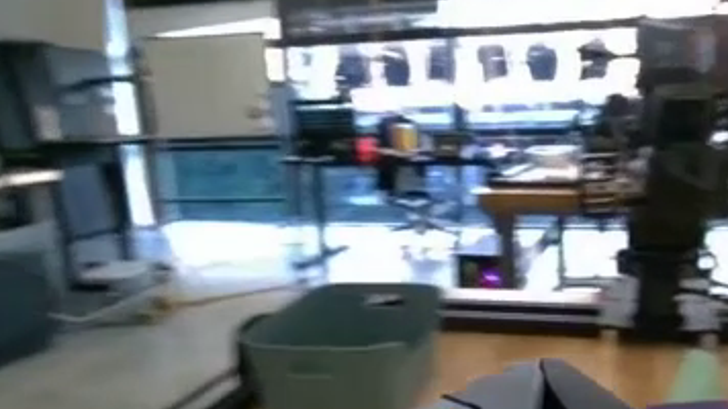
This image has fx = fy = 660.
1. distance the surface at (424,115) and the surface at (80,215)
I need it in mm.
roughly 2175 millimetres
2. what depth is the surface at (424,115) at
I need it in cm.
roughly 430.0 centimetres
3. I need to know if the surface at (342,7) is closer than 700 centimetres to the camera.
yes
